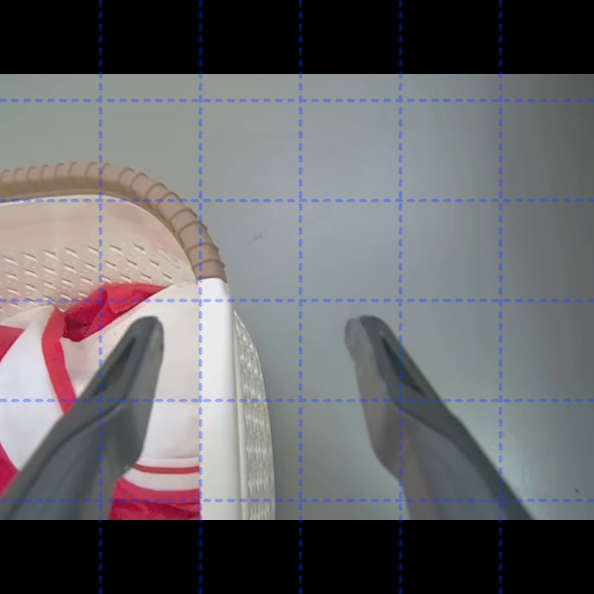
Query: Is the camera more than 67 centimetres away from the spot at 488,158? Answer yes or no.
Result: no
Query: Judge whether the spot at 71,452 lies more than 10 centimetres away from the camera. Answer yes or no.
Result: no
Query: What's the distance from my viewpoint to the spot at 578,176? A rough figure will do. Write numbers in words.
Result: twenty-six centimetres
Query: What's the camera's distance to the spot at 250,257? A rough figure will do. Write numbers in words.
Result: twenty-eight centimetres
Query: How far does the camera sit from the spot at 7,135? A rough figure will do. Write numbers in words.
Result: thirty-four centimetres
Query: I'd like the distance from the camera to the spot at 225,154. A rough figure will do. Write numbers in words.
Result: thirty centimetres
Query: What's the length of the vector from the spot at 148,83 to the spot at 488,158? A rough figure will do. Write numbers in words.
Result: twenty-three centimetres
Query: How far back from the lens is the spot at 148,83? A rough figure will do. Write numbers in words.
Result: thirty-two centimetres
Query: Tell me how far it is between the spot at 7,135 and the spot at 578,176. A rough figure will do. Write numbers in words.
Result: thirty-eight centimetres
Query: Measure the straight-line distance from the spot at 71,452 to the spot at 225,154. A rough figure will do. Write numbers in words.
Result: twenty-six centimetres
